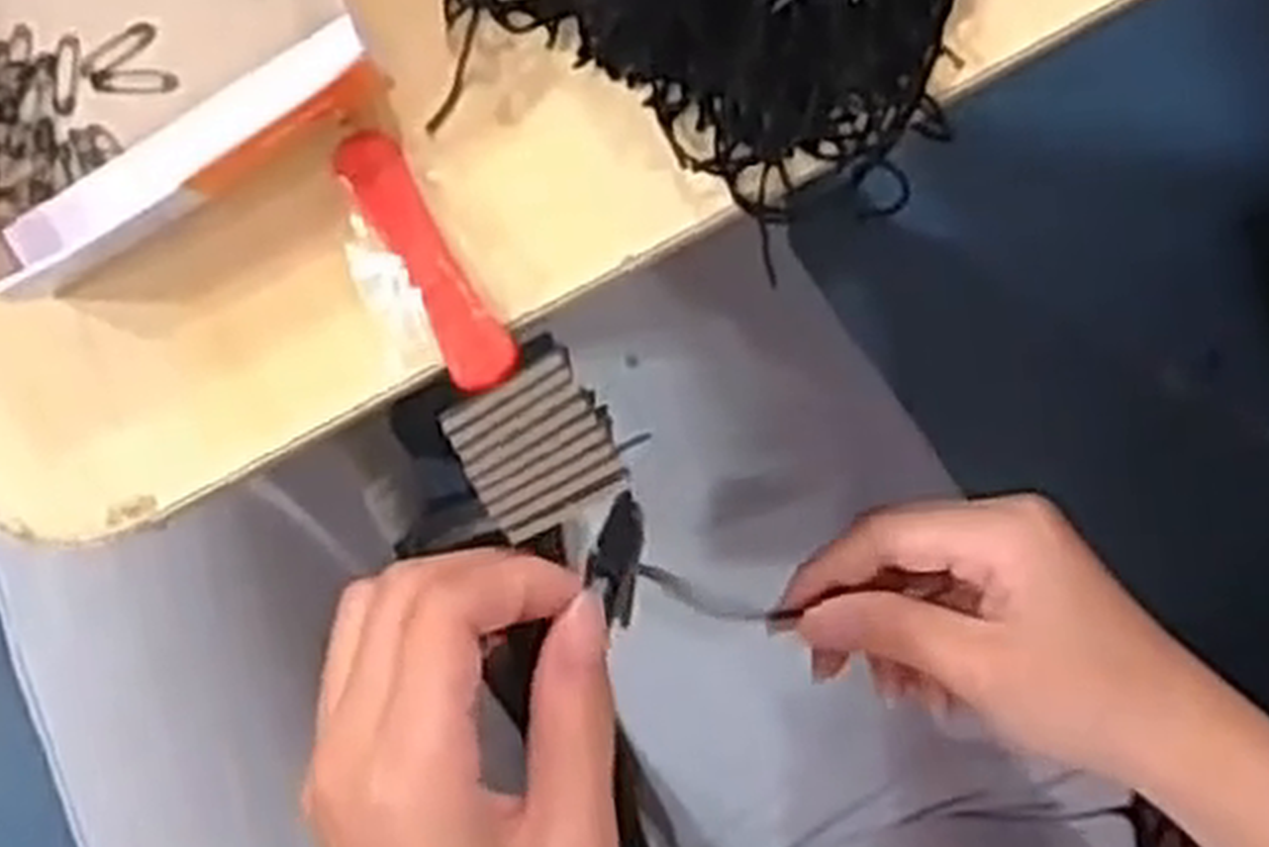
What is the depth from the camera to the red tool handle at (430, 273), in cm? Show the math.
Edge pixels: (355, 131), (497, 384)
True size across the line of sight ≈ 6.8 cm
Apparent size = sqrt((497 - 355)^2 + (384 - 131)^2) = 290 px
Focal length ≈ 1540 px
Depth = focal length * true size / apparent size = 1540 * 6.8 / 290 = 36.1 cm
